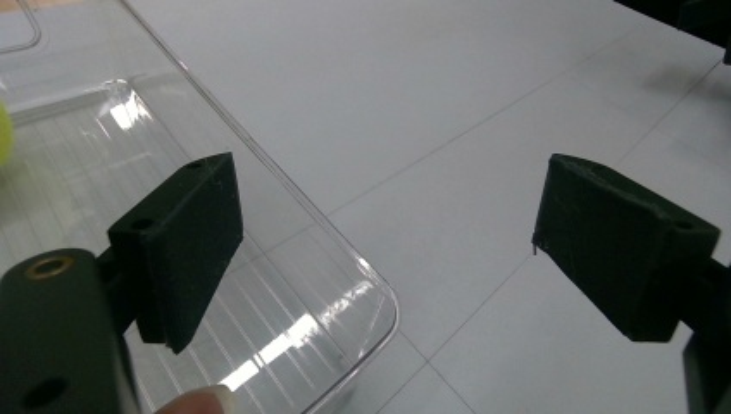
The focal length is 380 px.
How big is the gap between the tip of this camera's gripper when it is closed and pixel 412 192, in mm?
129

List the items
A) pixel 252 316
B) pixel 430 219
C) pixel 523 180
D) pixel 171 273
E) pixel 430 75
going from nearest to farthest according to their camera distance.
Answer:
pixel 171 273
pixel 252 316
pixel 430 219
pixel 523 180
pixel 430 75

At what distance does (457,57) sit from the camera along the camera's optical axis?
349mm

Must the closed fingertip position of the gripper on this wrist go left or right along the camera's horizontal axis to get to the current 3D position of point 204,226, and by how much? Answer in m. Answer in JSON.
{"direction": "left", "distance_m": 0.040}

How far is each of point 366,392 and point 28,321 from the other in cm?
13.1

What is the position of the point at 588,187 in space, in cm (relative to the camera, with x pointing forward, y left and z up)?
(8.1, -4.9, 0.4)

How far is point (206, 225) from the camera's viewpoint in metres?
0.082

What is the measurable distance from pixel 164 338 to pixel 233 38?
0.301 meters

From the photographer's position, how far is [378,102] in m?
0.286

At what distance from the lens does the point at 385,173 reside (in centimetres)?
24.0

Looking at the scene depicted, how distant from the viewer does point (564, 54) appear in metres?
0.390

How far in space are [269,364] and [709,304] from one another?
146 millimetres

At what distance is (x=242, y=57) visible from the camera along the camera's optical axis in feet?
0.972

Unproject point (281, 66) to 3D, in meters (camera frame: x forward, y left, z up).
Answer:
(0.296, 0.066, 0.112)

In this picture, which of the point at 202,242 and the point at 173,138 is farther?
the point at 173,138

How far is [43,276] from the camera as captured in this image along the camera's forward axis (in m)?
0.062

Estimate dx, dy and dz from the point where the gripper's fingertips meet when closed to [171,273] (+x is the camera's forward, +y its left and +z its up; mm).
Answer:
(-38, 41, -17)

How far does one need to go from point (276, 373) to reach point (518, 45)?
1.251 ft

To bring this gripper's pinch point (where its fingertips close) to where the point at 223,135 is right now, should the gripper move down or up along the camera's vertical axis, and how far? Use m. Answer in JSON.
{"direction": "up", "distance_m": 0.041}

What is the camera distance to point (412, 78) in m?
0.315

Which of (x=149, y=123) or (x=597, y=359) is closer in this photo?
(x=597, y=359)

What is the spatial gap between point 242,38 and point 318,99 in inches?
3.95

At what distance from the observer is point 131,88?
0.254 m

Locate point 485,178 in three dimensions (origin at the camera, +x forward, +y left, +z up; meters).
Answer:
(0.254, -0.081, 0.020)

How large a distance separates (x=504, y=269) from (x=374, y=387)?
3.86 inches

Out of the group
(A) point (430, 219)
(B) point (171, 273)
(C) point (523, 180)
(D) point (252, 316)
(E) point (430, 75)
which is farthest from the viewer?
(E) point (430, 75)
